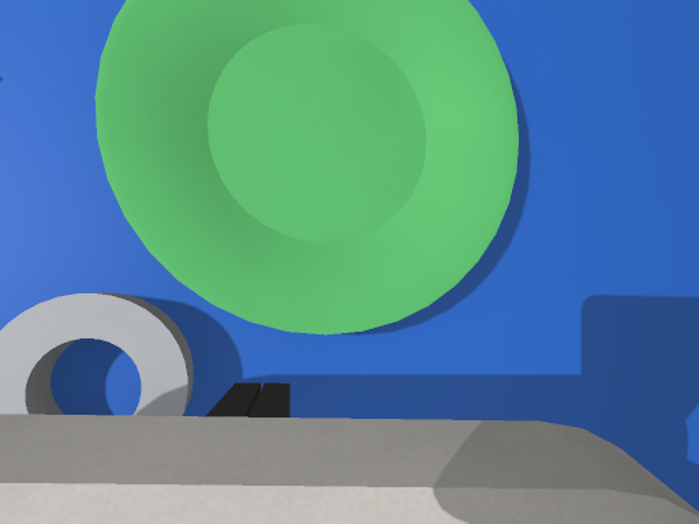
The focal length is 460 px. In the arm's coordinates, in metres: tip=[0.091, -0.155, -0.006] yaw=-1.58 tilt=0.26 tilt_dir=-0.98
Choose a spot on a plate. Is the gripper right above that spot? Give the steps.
Plate: pixel (309, 150)
Where the gripper would land: (259, 395)
Error right in the picture ≈ 0.016 m
Error up in the picture ≈ 0.092 m
Picture right, in the arm's axes = (cos(yaw), sin(yaw)) = (cos(-1.58), sin(-1.58)) = (-0.009, -1.000)
Picture up, in the arm's axes = (-sin(yaw), cos(yaw)) = (1.000, -0.009)
Move = error right · picture right + error up · picture up = 0.016 · (-0.009, -1.000) + 0.092 · (1.000, -0.009) = (0.092, -0.017) m
New position = tip + move = (0.091, -0.155) + (0.092, -0.017) = (0.183, -0.172) m
Distance to move = √(0.092² + (-0.017)²) = 0.094 m
Lined up (within 0.02 m)? 0.094 ≥ 0.02, so no
